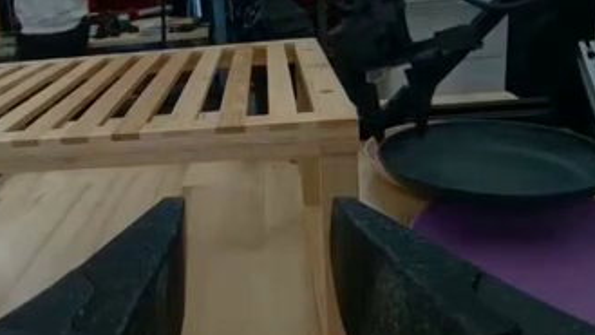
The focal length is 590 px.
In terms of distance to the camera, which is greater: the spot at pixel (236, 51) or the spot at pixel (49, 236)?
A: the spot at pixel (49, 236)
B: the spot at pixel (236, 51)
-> A: the spot at pixel (49, 236)
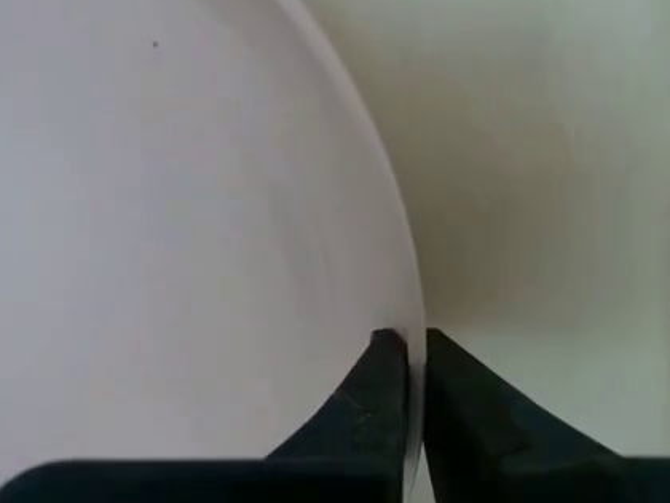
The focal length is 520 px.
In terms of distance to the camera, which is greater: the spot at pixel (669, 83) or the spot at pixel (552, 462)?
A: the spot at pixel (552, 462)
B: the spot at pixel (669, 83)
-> B: the spot at pixel (669, 83)
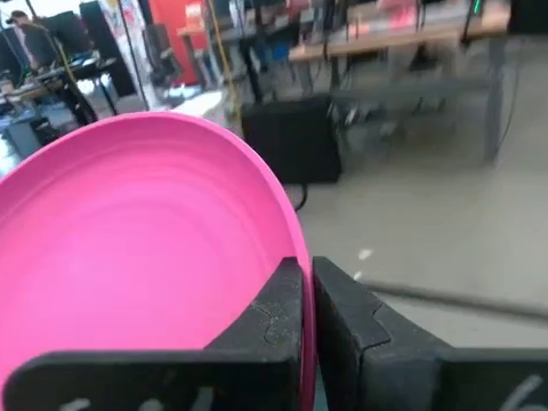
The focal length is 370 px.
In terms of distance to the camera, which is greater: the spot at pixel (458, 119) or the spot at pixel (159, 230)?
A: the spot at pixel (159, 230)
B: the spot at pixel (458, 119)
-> B: the spot at pixel (458, 119)
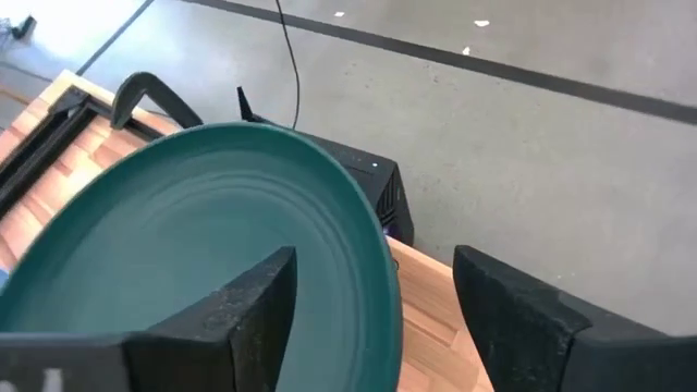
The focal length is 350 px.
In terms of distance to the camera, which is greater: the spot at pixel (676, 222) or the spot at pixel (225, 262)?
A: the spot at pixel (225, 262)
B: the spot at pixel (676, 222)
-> B: the spot at pixel (676, 222)
